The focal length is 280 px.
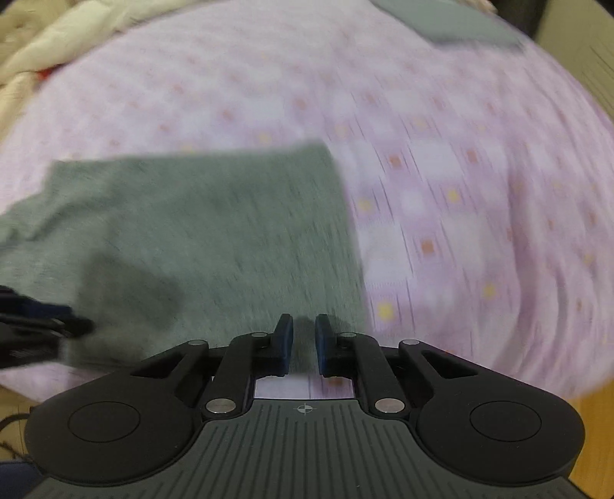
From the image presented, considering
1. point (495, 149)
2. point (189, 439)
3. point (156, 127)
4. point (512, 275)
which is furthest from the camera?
point (156, 127)

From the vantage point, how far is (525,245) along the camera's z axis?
0.548 ft

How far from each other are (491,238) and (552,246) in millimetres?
65

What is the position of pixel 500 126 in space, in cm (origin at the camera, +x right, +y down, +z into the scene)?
(20.7, -14.3, 22.8)

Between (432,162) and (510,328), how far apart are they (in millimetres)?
140

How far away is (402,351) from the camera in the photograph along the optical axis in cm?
8.5

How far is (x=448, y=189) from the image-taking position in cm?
19.4

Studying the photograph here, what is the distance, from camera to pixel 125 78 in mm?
336

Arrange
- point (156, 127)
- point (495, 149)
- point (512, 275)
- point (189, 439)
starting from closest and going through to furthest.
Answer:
point (189, 439) < point (512, 275) < point (495, 149) < point (156, 127)

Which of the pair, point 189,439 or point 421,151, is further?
point 421,151

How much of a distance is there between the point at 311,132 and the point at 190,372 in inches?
8.54

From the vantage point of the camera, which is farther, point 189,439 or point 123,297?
point 123,297

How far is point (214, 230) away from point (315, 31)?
35.5 cm

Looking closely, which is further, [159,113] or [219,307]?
[159,113]

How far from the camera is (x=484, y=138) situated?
0.220m

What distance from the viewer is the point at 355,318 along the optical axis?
0.166 meters

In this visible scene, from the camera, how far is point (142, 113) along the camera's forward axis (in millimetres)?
277

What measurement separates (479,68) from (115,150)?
0.482 meters

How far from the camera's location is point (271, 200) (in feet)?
0.665

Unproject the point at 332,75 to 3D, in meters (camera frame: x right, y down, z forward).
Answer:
(0.030, -0.203, 0.268)

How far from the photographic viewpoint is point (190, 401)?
0.066 meters

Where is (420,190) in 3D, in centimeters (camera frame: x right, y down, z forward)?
(8.5, -5.1, 19.6)

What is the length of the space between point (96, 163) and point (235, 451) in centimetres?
31.3
